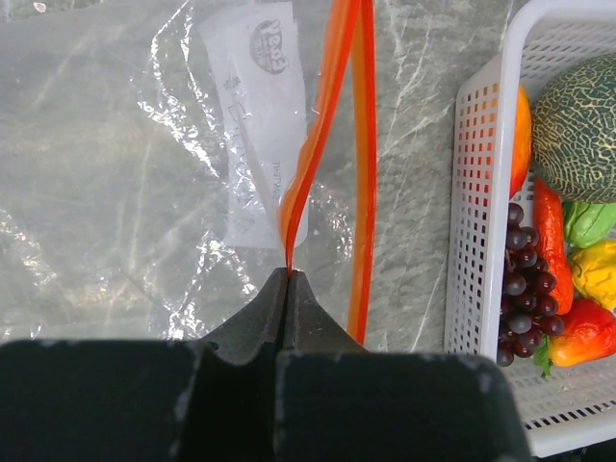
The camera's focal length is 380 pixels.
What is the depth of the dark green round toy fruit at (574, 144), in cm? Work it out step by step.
Physical size ≈ 10.9 cm
Endpoints: (574, 65), (574, 200)
Apparent size = 200 − 65 = 135 px
Distance from the camera = focal length × physical size ÷ apparent size = 380 × 10.9 ÷ 135 = 30.7 cm
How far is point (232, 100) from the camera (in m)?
0.297
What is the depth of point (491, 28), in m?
0.348
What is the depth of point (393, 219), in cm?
35.5
